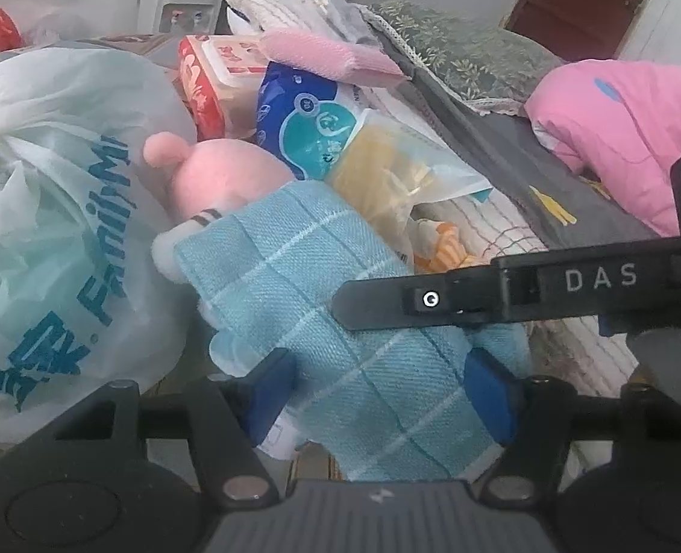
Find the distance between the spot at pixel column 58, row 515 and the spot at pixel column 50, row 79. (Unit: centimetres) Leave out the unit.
21.6
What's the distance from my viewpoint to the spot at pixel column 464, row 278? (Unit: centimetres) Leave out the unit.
13.7
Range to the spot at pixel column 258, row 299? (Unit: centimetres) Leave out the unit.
17.1
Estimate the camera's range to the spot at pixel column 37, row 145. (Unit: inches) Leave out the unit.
6.4
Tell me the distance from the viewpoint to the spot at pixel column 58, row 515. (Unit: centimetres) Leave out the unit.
5.0
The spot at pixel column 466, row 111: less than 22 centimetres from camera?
no
